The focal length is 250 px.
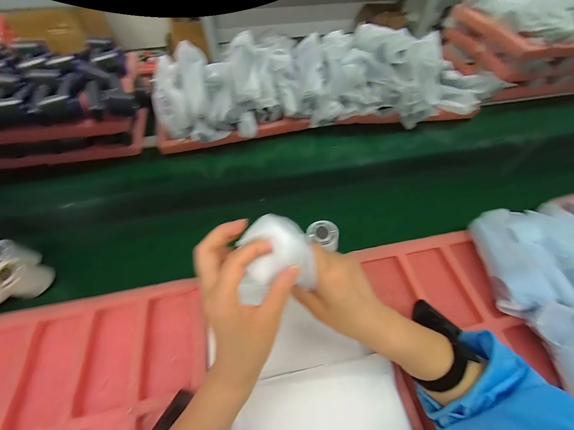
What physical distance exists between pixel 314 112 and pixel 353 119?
0.425 feet

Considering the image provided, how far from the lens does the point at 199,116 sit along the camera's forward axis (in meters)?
0.609

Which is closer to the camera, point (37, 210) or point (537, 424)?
point (537, 424)

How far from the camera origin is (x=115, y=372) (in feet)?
1.169

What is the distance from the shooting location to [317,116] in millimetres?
677

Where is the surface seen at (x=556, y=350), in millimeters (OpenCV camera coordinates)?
(379, 191, 345)

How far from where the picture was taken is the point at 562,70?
0.731 m

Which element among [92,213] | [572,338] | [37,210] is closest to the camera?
[572,338]

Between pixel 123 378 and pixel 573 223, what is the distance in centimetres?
81.3

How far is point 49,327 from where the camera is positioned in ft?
1.234

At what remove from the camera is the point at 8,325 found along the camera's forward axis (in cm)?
40.5

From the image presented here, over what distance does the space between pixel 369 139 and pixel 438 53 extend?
0.332m

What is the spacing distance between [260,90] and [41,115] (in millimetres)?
491

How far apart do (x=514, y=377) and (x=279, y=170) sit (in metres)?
0.727

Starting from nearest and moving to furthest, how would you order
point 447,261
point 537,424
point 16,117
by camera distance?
point 537,424, point 447,261, point 16,117

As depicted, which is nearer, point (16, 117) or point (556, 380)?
point (556, 380)

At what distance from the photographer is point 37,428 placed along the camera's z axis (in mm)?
316

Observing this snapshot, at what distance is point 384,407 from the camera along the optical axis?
338 millimetres

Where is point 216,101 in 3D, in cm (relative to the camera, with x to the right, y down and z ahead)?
(-18.0, -29.1, 62.9)

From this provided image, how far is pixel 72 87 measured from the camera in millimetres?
577

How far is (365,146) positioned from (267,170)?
1.120 feet

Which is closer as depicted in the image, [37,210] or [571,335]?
[571,335]

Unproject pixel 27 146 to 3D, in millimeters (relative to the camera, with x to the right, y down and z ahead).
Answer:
(-630, -166, 597)
